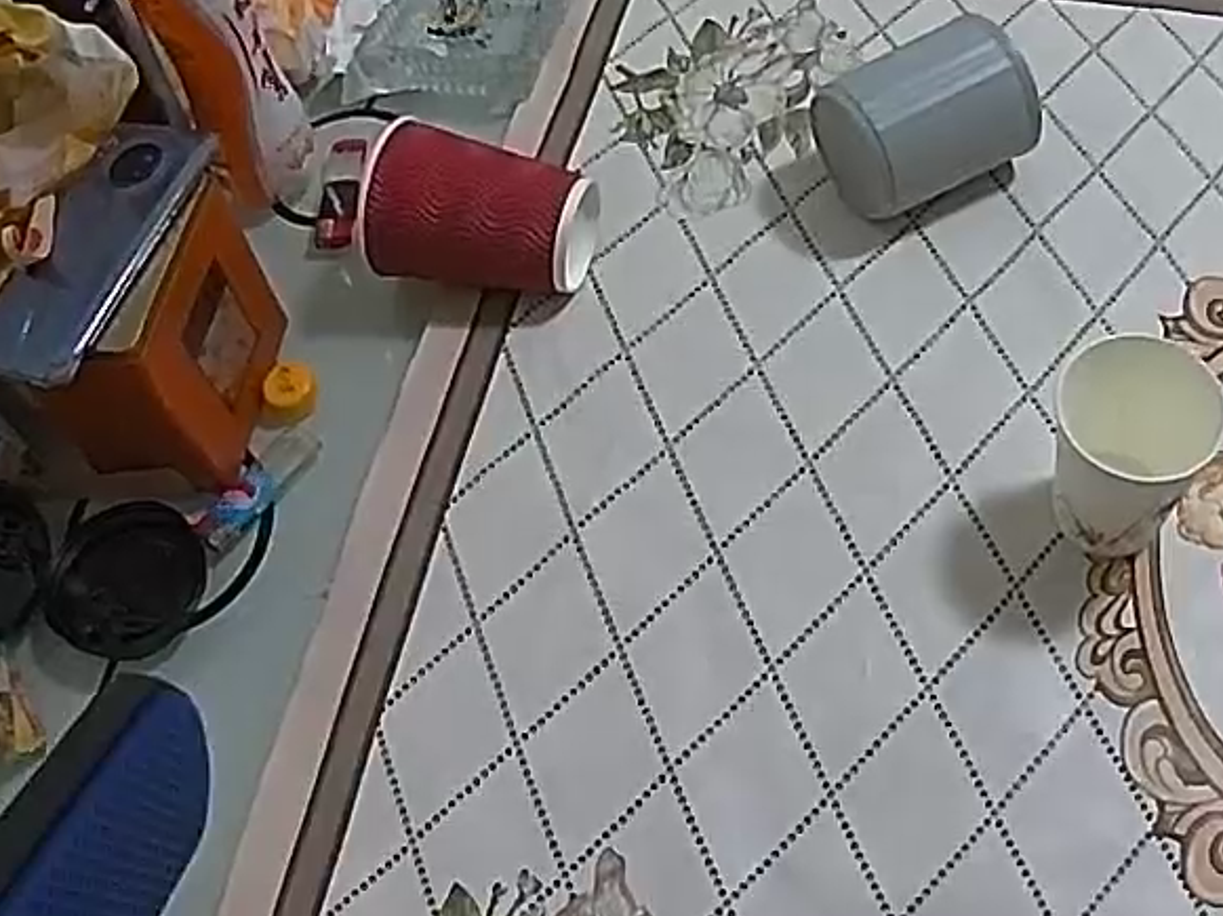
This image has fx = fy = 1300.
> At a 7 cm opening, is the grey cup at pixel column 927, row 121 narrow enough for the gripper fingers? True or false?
False.
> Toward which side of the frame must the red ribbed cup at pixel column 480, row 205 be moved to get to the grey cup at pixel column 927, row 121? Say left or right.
Right.
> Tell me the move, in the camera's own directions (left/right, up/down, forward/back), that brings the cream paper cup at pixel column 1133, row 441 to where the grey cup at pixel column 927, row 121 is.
6.5 cm left, 15.2 cm up and 14.6 cm forward.
